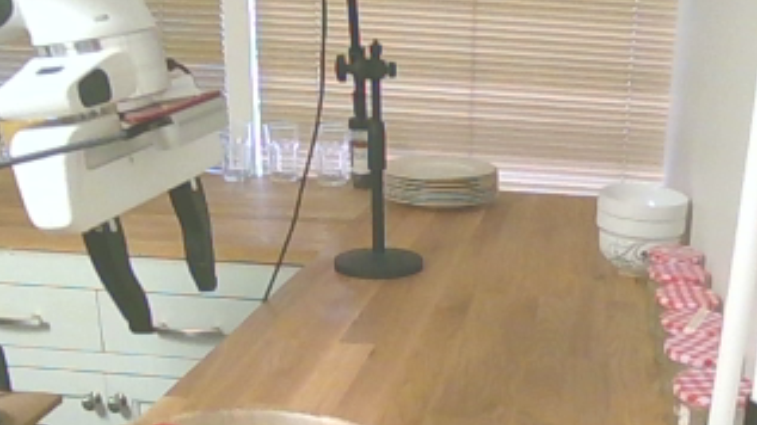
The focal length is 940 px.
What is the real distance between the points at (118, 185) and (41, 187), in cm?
5.9
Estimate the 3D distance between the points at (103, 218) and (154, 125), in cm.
9.2
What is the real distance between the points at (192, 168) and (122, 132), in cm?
7.9
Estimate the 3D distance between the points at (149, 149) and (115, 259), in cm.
9.1
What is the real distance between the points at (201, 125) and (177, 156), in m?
0.044
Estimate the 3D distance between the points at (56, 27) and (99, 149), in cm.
8.7
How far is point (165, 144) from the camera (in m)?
0.745
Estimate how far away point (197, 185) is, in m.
0.792
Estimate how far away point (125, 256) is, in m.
0.709
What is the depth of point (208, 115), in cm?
79.7
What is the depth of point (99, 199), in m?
0.674
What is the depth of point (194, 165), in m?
0.778
